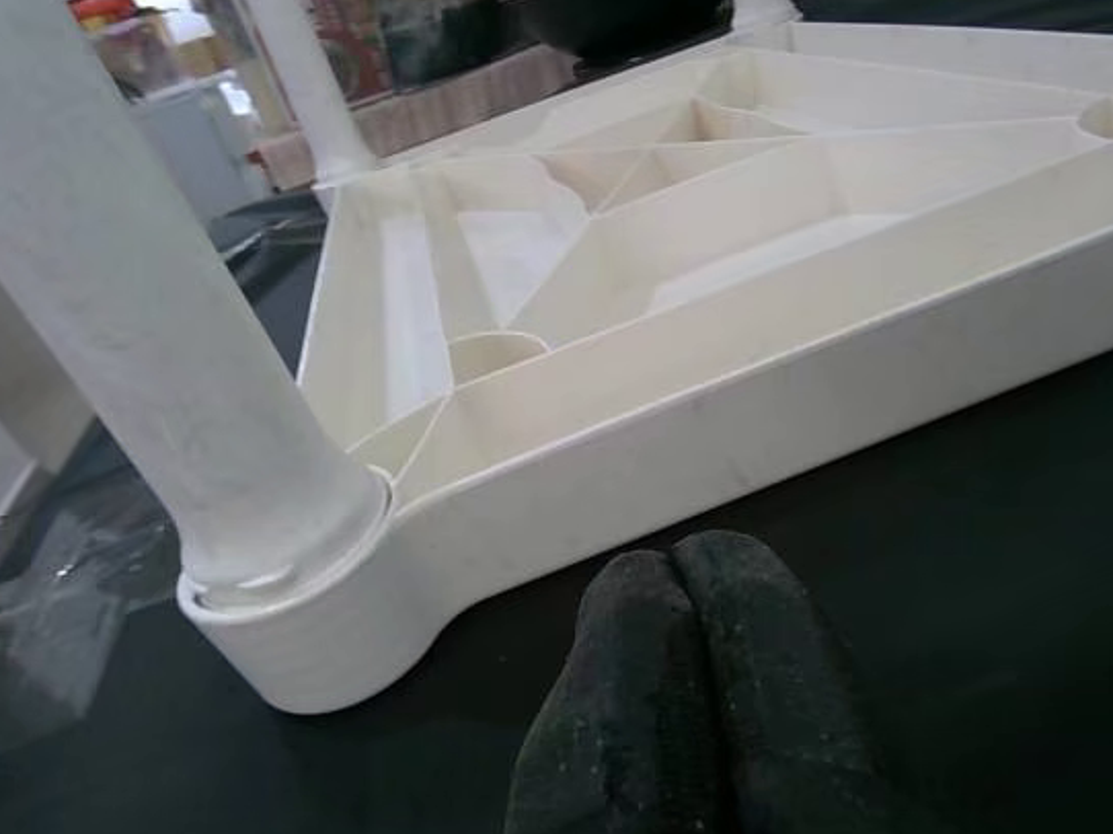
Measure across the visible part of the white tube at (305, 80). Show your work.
Real size ~ 3.2 cm
Endpoints: (285, 89), (330, 70)
Size in pixels = sqrt((330 - 285)**2 + (89 - 70)**2) = 49 px
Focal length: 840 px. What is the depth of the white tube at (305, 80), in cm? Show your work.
Depth = focal length * real size / size in pixels = 840 * 3.2 / 49 = 54.9 cm
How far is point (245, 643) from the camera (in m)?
0.171
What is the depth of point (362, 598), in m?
0.176
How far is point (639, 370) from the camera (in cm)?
20.8
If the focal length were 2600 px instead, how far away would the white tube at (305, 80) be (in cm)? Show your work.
Depth = focal length * real size / size in pixels = 2600 * 3.2 / 49 = 169.8 cm
